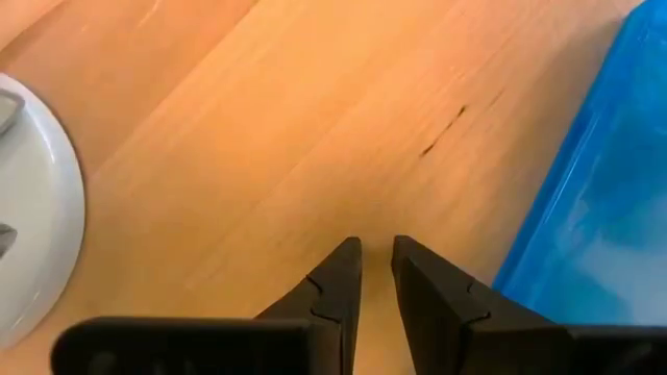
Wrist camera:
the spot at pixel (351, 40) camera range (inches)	4.2
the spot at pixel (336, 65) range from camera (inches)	4.2
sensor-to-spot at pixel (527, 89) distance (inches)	4.1
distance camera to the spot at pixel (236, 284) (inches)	4.1
